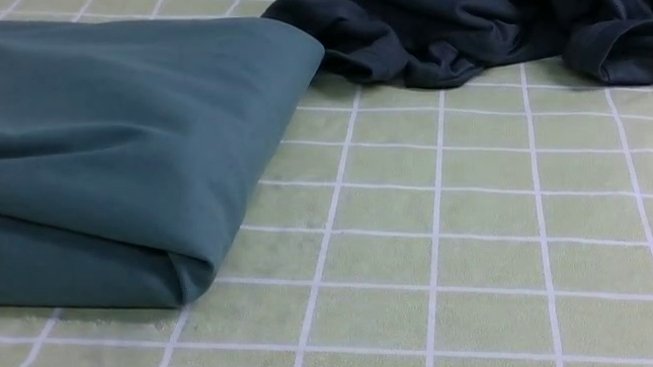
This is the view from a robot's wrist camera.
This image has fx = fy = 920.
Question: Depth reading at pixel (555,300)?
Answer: 351 millimetres.

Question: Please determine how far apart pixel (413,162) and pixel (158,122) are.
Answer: 132 millimetres.

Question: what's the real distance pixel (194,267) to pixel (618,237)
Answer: 179 millimetres.

